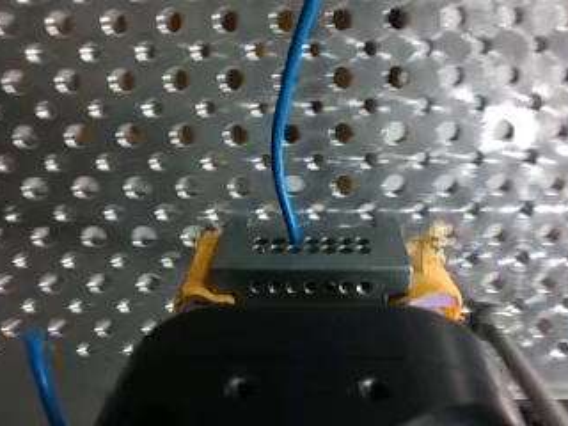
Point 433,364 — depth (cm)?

around 7.5 cm

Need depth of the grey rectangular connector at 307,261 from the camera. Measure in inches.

around 4.5 in

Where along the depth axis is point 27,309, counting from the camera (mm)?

around 230 mm

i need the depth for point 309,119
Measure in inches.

around 7.9 in

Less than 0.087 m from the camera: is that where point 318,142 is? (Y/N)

N

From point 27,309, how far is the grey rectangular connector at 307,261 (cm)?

around 16.3 cm

